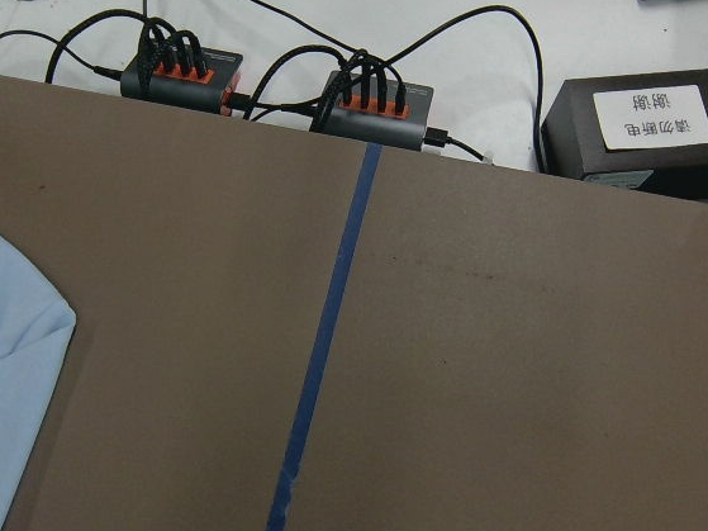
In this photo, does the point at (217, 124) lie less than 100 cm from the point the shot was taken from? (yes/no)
Yes
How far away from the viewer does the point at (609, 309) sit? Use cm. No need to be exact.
37
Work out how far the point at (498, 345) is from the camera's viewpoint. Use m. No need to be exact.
0.36
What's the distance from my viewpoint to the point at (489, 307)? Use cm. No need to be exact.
37
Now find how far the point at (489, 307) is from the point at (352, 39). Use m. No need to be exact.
0.32
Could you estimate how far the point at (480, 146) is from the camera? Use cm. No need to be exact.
52
